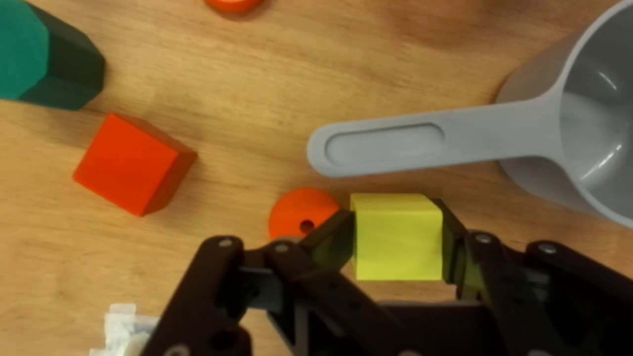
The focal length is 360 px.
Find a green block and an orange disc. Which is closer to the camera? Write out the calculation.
Green block: pixel (398, 218), depth ≈ 14.7 cm
Orange disc: pixel (306, 206), depth ≈ 17.0 cm
Depths: 14.7 < 17.0
Closer to the camera: green block
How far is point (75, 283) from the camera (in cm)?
17.8
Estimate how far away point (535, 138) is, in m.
0.124
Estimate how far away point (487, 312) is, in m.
0.089
